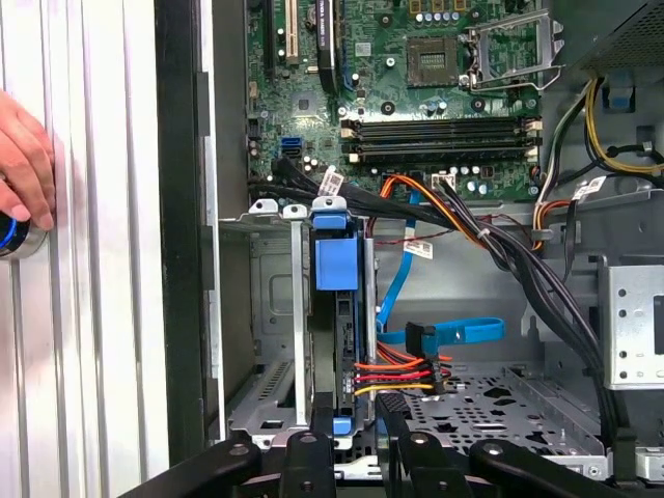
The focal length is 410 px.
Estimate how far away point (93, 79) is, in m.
0.384
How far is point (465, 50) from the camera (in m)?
0.344
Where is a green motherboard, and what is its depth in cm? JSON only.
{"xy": [397, 98], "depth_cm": 34.8}
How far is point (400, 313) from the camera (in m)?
0.367
